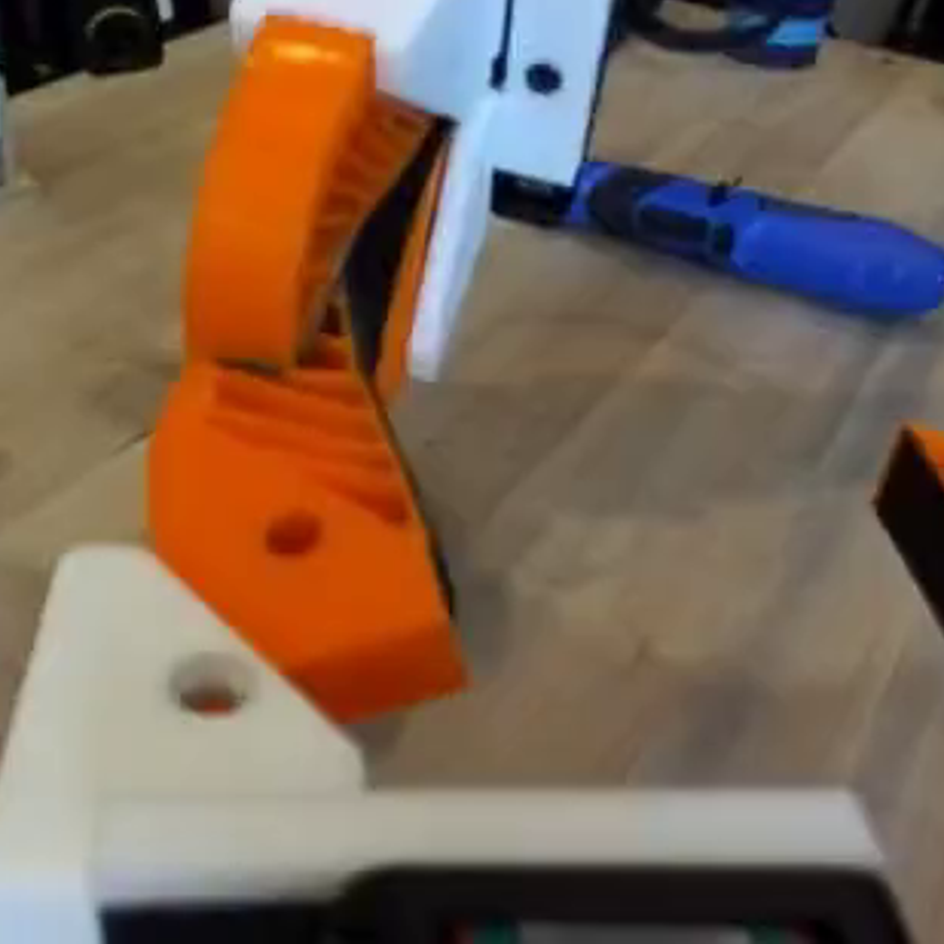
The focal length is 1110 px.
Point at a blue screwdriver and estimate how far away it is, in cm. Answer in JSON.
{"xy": [841, 258], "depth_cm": 54.1}
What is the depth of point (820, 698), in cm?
36.3
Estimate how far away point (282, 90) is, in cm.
17.7
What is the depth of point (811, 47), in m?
0.846
